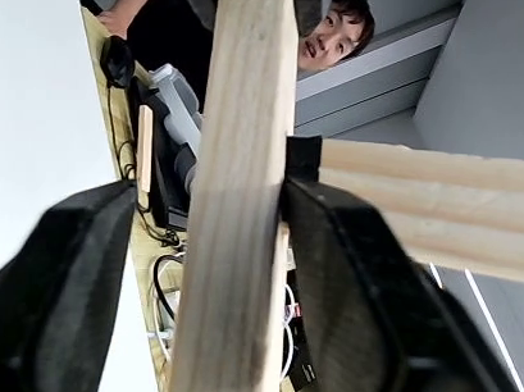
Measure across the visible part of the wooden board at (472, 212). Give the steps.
Real span ≈ 3.2 cm
Endpoints: (465, 268), (479, 158)
Span in pixels = √((479 − 465)² + (268 − 158)²) = 111 px
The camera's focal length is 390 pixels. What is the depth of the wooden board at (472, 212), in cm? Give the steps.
Depth = focal length × real span ÷ span in pixels = 390 × 3.2 ÷ 111 = 11.2 cm
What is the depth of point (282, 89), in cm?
9.6
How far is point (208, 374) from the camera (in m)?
0.078
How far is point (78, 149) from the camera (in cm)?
43.1
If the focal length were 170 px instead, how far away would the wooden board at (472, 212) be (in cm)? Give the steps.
Depth = focal length × real span ÷ span in pixels = 170 × 3.2 ÷ 111 = 4.9 cm
